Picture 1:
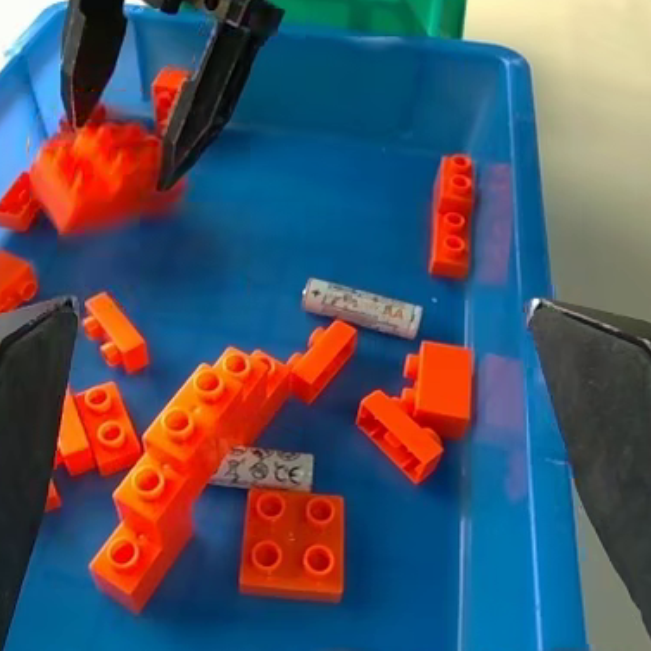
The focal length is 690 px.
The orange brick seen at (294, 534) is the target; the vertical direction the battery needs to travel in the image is down.
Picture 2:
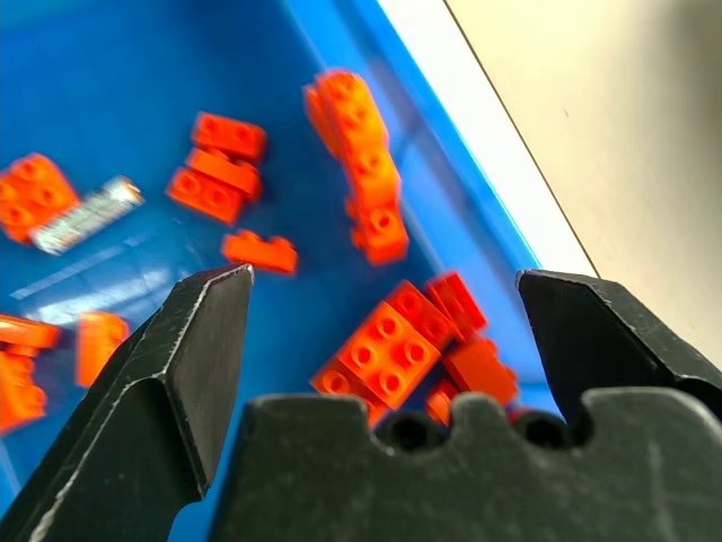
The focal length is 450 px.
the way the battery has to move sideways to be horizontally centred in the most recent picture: right.
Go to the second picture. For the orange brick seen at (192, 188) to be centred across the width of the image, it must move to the right.
